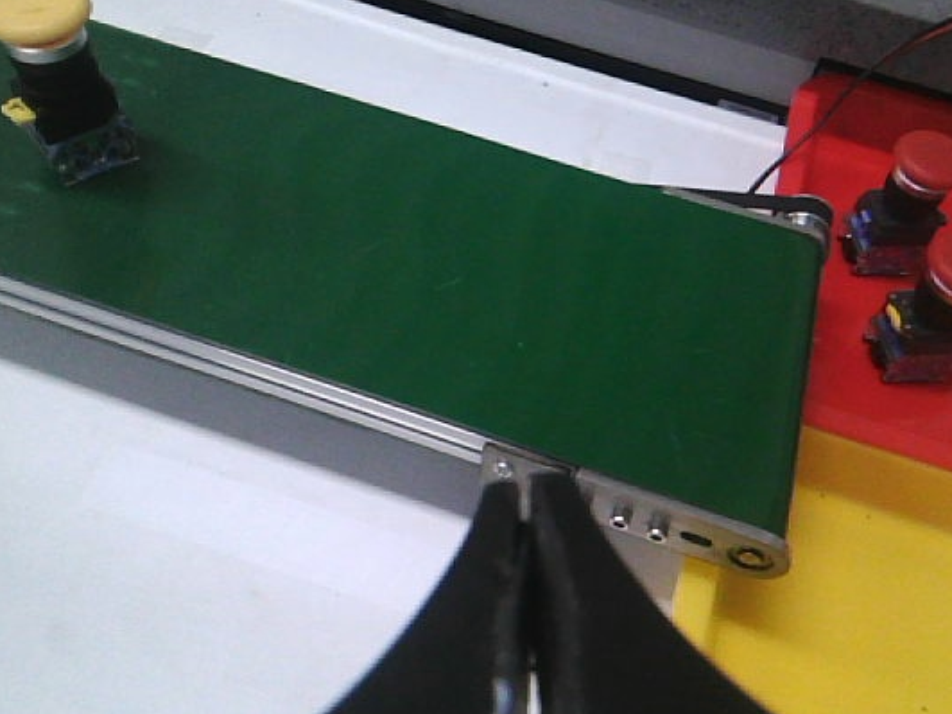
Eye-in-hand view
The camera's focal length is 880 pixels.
A puck slides from the yellow button at (27, 9) horizontally toward the right border of the image. Will it go over the image's central vertical line?

yes

If you push the yellow button at (27, 9) sideways from its left side, as seen from the camera, does it move toward the gripper or away from the gripper?

toward the gripper

